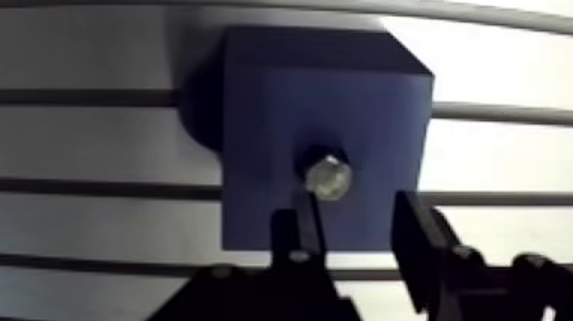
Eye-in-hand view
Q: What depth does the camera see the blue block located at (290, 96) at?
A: The blue block located at (290, 96) sits about 20 cm away.
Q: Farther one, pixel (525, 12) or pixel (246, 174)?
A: Probably pixel (525, 12).
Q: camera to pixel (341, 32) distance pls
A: I'd say 25 cm.
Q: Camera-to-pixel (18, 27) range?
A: Roughly 25 cm from the viewpoint.
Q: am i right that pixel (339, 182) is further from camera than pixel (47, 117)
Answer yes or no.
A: no
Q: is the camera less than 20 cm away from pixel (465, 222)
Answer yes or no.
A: no
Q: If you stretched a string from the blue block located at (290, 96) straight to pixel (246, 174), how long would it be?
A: About 3 cm.
